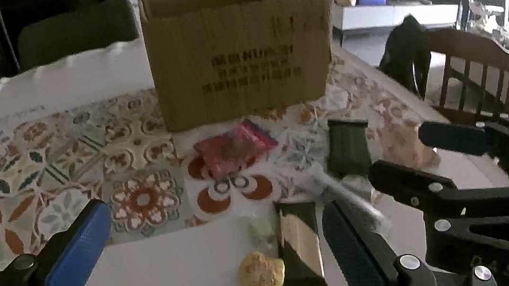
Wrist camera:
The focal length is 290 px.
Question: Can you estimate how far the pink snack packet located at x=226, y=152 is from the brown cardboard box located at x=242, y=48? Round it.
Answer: around 12 cm

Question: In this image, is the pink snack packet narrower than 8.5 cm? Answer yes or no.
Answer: yes

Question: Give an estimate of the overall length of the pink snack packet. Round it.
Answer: around 8 cm

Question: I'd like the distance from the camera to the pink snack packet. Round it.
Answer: around 31 cm

